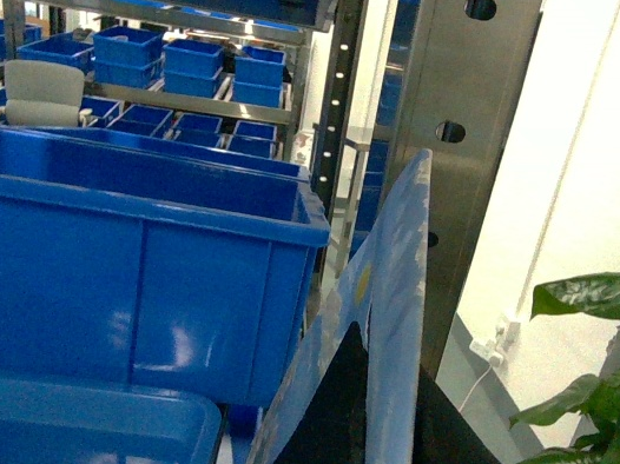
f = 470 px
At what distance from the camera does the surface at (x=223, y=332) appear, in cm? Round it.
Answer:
40
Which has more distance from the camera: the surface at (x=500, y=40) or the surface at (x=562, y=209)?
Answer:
surface at (x=562, y=209)
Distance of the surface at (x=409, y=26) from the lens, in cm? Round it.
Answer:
20
